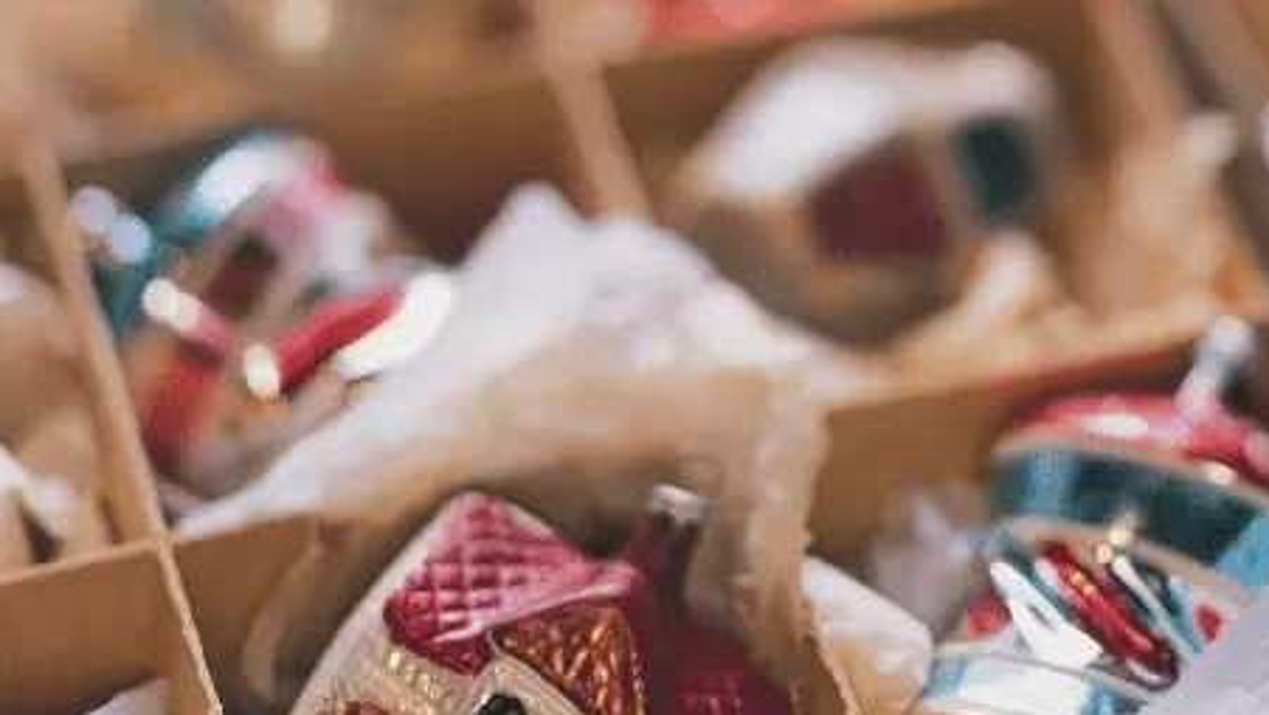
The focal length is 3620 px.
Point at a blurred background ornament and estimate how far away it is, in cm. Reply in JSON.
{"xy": [870, 178], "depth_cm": 51.7}
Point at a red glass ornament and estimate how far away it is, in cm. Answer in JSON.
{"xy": [1188, 440], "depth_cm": 46.8}
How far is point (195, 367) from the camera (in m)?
0.491
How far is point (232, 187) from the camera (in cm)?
50.2
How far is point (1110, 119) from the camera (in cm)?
55.9
